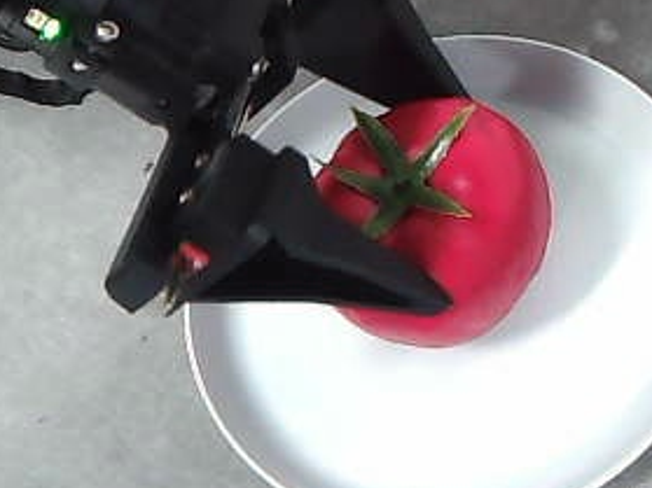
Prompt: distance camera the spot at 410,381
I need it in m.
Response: 0.362 m

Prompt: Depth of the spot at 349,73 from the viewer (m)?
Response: 0.339 m

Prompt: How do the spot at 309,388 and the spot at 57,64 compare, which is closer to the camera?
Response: the spot at 57,64

